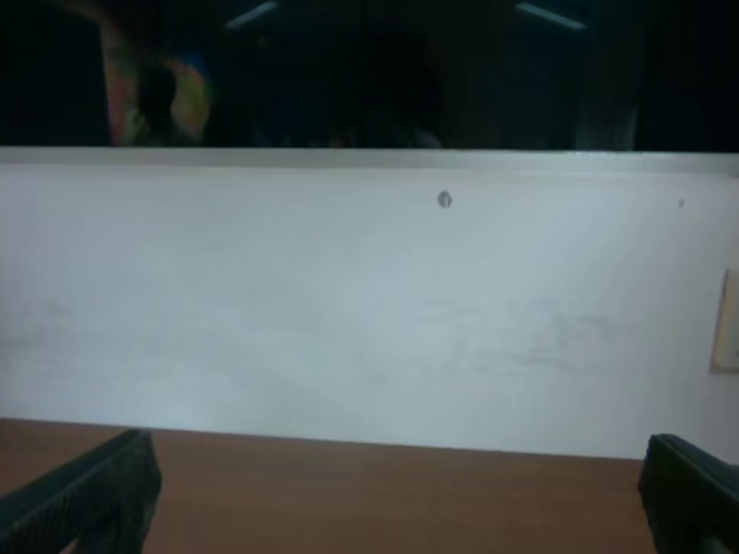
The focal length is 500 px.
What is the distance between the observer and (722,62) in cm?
53.7

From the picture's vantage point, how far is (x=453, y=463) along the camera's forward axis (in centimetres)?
63.6

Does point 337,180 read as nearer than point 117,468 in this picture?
No

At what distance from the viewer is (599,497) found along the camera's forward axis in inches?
22.13

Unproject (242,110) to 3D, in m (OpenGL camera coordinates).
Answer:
(-0.159, 0.210, -0.636)

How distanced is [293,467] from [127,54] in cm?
56.2

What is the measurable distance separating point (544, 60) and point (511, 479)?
502 millimetres

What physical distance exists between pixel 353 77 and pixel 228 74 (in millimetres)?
158

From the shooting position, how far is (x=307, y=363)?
26.58 inches

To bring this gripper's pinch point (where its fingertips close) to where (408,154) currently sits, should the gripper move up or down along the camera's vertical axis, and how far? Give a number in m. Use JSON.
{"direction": "up", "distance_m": 0.183}

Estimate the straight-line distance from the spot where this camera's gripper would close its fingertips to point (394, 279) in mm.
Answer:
538

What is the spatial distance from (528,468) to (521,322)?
18.7 centimetres

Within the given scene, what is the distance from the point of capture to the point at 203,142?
0.653m

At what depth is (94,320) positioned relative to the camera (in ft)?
2.328

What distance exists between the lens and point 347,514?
545 mm

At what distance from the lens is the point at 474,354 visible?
63.6 centimetres

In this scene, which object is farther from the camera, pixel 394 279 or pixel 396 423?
pixel 396 423

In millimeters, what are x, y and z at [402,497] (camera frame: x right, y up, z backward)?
(39, -253, -569)

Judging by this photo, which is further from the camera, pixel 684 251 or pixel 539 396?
pixel 539 396

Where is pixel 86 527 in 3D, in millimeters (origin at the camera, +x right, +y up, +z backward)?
(-42, -38, -77)

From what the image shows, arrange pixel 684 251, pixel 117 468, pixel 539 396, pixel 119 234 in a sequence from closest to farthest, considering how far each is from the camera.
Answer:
pixel 117 468
pixel 684 251
pixel 539 396
pixel 119 234

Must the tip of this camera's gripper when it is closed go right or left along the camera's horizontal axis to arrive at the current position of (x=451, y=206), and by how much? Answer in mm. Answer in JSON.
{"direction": "right", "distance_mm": 95}

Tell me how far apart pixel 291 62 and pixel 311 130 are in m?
0.083

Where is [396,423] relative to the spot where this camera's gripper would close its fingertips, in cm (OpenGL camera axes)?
(3.2, -16.4, -58.0)

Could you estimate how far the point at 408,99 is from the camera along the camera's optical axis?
1.969 feet

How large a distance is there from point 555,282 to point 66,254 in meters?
0.643

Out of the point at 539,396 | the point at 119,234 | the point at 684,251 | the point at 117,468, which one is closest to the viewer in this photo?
the point at 117,468
